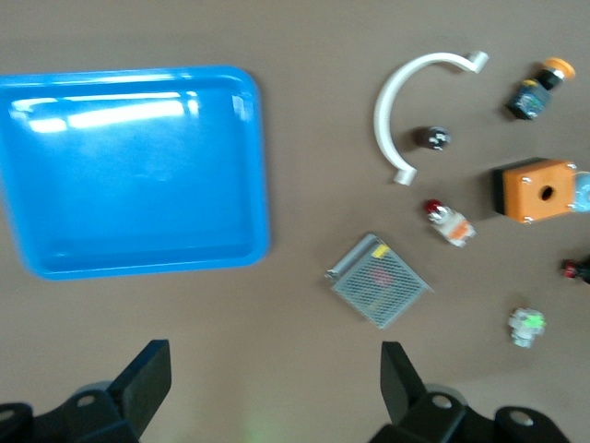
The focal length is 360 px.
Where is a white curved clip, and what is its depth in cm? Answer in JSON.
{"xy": [476, 60], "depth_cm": 46.2}
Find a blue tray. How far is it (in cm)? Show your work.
Location: (132, 170)
Edge pixels: (126, 71), (139, 273)
Apparent span = √((139 − 126)² + (273 − 71)²) = 202 px
Physical span ≈ 26.2 cm
Distance from the camera = focal length × physical span / apparent span = 360 × 26.2 / 202 = 46.7 cm
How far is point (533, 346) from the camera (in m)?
0.647
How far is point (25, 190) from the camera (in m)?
0.471
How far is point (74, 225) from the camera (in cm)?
49.8
